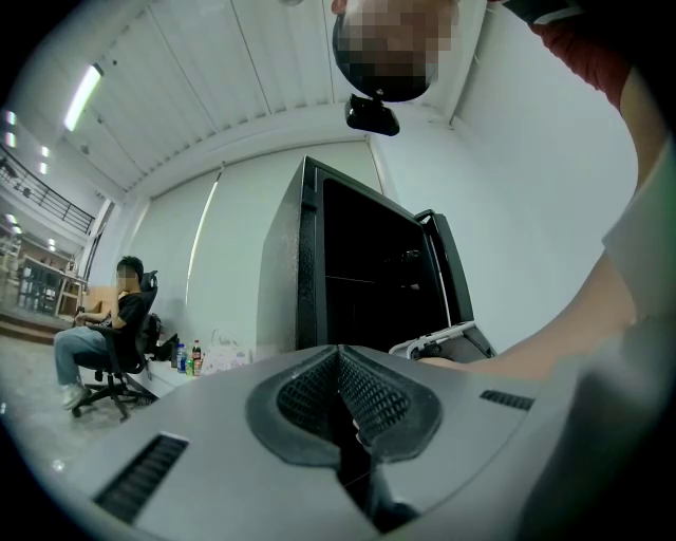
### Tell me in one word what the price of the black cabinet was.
Unknown

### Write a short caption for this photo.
A wide-angle view past a gripper shows an open black cabinet in a bright, white-walled room.

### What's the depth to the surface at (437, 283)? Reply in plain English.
Approximately 0.374 m.

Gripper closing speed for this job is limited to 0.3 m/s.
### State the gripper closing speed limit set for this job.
The gripper closing speed limit is 0.3 m/s.

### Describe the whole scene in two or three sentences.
A fisheye view looks over a grey gripper with black textured fingers towards a dark, box-like cabinet with its door open. On the left, a person in a dark top and jeans sits on a black office chair, with some bottles and a bag nearby. Another person leans in from the top and right, under a white ceiling with a bright strip light.

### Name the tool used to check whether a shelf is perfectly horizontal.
A spirit level

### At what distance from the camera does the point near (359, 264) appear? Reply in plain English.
Its depth is about 0.413 m.

